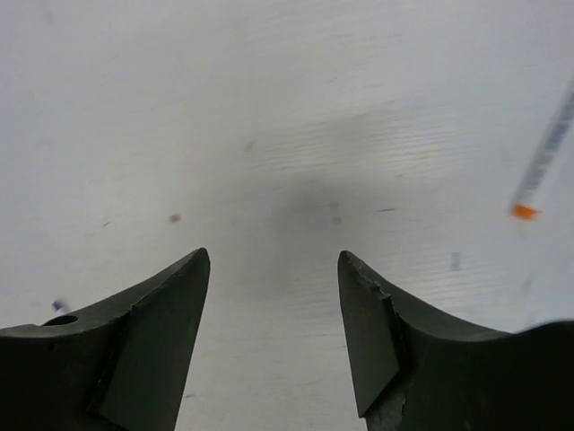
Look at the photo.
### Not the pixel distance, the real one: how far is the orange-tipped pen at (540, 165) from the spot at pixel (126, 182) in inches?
Close to 10.5 in.

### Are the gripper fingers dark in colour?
Yes, they are.

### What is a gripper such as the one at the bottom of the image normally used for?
It is normally used for grasping and holding objects.

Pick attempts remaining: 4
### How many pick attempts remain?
There are 4 pick attempts remaining.

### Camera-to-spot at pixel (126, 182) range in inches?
I'd say 9.8 in.

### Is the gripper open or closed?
It is open.

